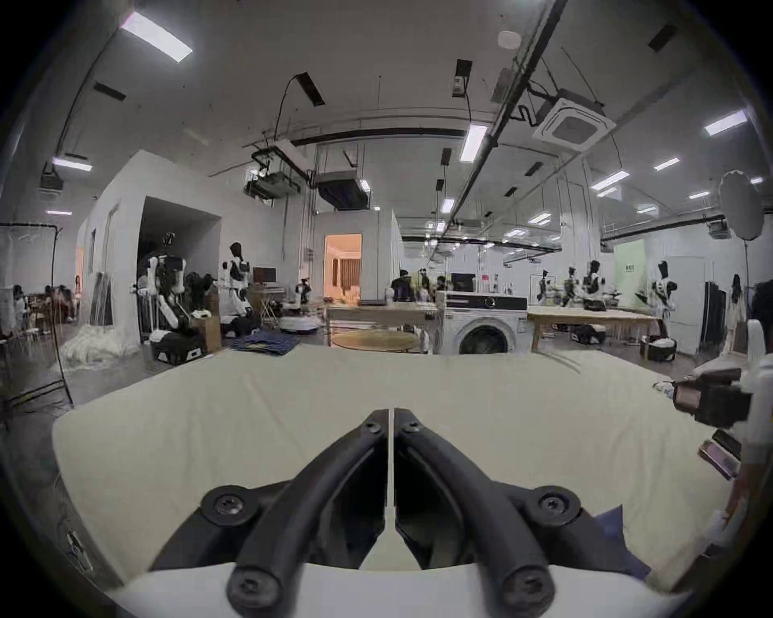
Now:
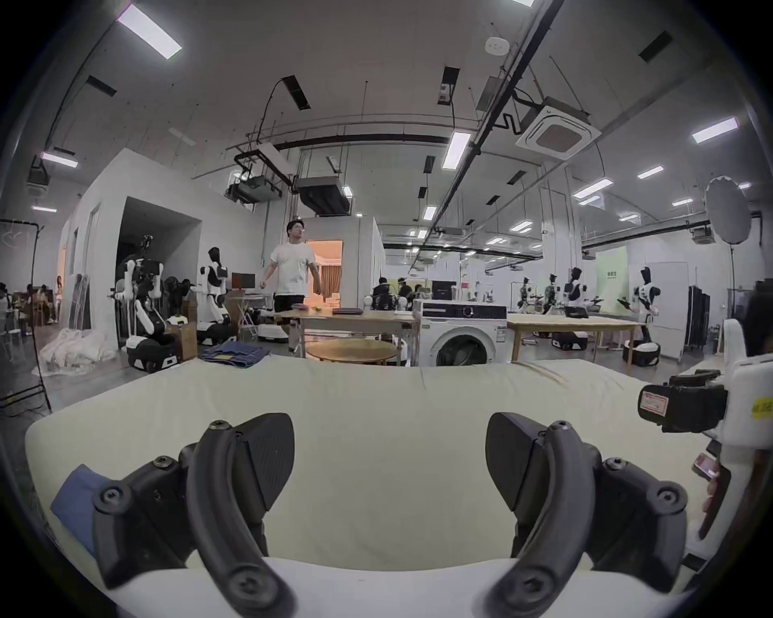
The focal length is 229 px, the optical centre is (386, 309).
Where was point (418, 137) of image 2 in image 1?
[435, 130]
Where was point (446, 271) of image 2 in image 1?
[464, 264]
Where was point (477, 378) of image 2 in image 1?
[501, 367]
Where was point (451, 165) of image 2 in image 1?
[468, 157]
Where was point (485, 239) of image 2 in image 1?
[504, 232]
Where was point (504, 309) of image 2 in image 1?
[524, 301]
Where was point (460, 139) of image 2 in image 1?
[477, 131]
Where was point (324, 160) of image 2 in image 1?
[341, 155]
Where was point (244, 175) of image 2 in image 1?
[262, 172]
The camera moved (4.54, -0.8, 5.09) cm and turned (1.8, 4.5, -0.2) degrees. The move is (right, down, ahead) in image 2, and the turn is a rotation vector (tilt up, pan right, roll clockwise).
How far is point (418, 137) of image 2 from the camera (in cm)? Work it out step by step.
Match in image 1: (435, 130)
Lens distortion: too large to triangulate
Estimated depth ≈ 322.2 cm
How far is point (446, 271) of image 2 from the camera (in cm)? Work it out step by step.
Match in image 1: (464, 264)
Lens distortion: small
With the camera's turn undone = (464, 264) rotated by (-1.8, -4.5, 0.2) degrees = (444, 273)
Shift in x = 444 − 446 = -2 px, too small to triangulate
Estimated depth ≈ 794.7 cm
